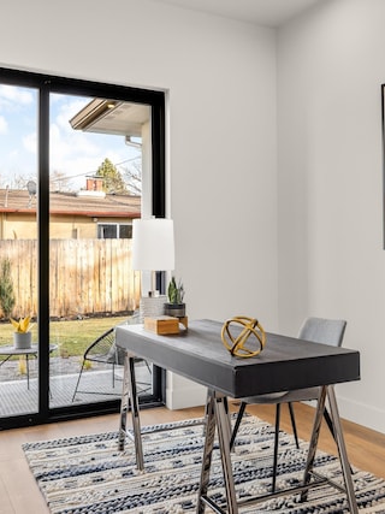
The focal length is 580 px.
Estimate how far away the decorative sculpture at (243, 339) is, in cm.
217.2
